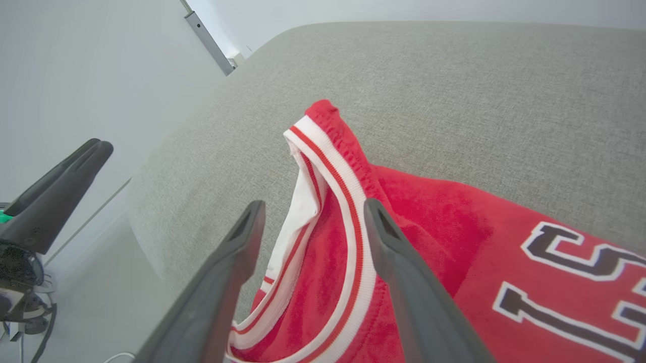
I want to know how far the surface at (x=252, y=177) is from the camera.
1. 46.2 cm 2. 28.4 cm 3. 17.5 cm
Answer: 2. 28.4 cm
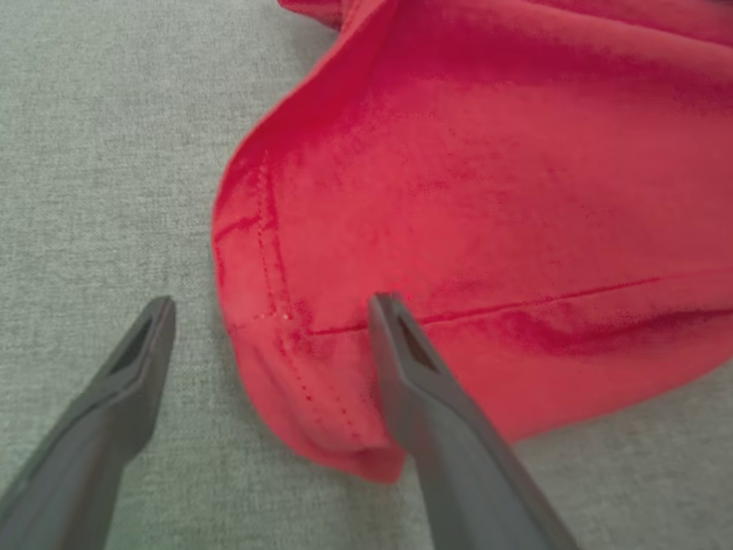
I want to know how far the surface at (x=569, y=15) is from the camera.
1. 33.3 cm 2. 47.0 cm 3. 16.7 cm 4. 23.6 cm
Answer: 3. 16.7 cm
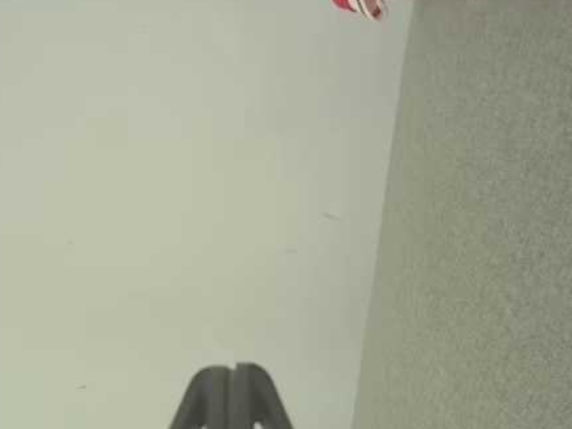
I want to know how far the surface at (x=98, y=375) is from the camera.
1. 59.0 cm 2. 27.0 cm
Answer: 1. 59.0 cm
